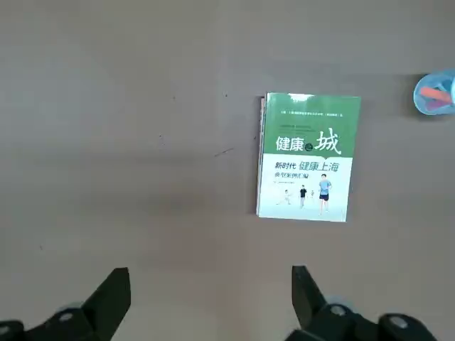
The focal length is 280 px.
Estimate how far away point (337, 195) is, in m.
0.536
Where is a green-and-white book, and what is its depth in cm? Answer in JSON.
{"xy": [308, 158], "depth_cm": 52.4}
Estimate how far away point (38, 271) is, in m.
0.603
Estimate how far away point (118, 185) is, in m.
0.573
